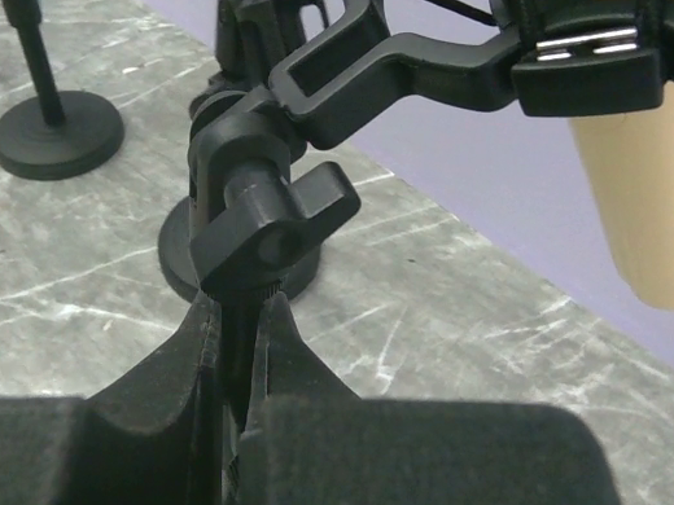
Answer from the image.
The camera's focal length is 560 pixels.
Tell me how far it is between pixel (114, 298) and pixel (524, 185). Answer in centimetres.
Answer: Estimated: 28.4 centimeters.
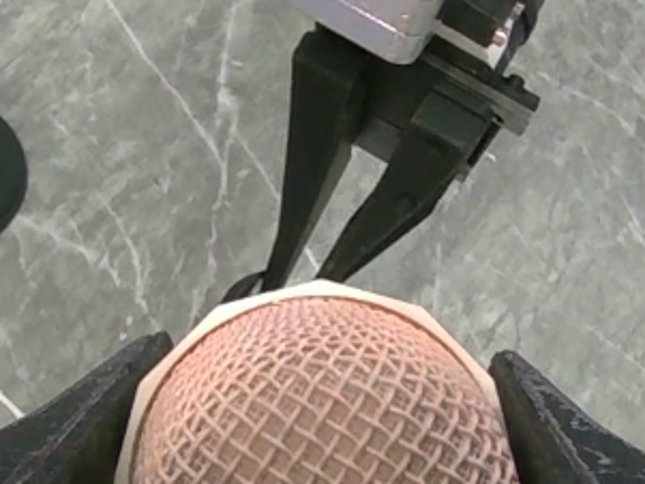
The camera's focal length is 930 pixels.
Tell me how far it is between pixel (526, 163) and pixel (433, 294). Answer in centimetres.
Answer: Estimated: 13.0 centimeters.
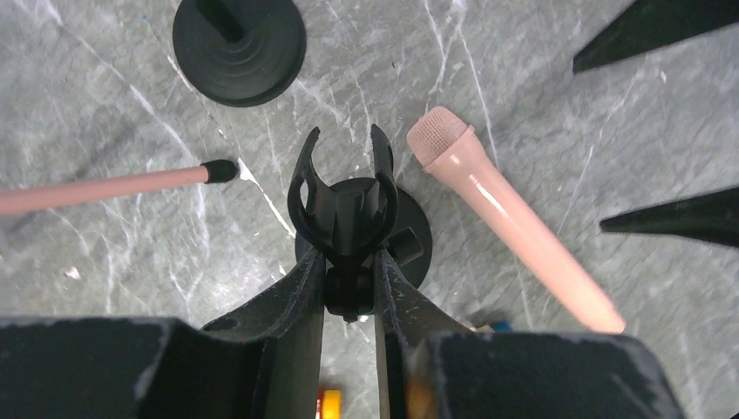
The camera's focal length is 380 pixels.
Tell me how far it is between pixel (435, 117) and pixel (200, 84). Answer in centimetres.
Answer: Estimated: 19.4 centimeters.
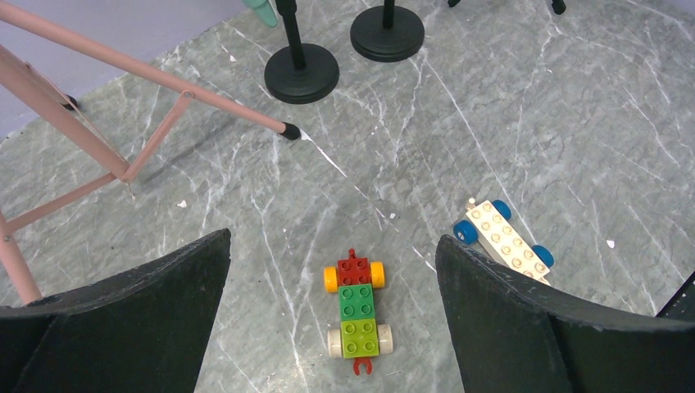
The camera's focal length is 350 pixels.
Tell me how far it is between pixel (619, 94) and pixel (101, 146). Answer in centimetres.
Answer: Estimated: 65.4 centimeters.
